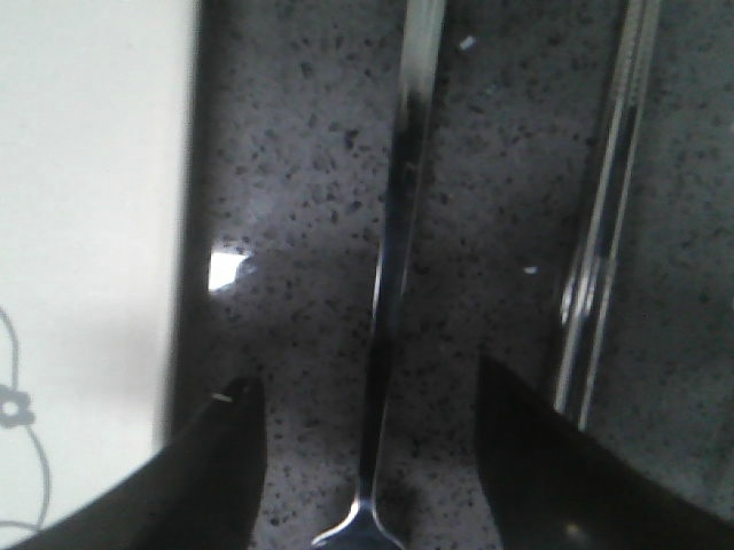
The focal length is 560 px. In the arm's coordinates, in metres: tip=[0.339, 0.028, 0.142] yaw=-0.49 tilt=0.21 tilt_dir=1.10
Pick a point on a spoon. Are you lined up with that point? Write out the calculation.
Spoon: pixel (360, 532)
Spot straight below the gripper: (377, 375)
Error right in the image ≈ -0.005 m
Error up in the image ≈ -0.042 m
Image right, in the arm's axes = (cos(yaw), sin(yaw)) = (cos(-0.49), sin(-0.49)) = (0.882, -0.471)
Image up, in the arm's axes = (-sin(yaw), cos(yaw)) = (0.471, 0.882)
Move = error right * image right + error up * image up = -0.005 * (0.882, -0.471) + (-0.042) * (0.471, 0.882) = (-0.024, -0.035) m
Target = tip + move = (0.339, 0.028) + (-0.024, -0.035) = (0.315, -0.007) m
Distance to move = sqrt((-0.024)^2 + (-0.035)^2) = 0.042 m
Lined up (within 0.02 m)? 0.042 >= 0.02, so no
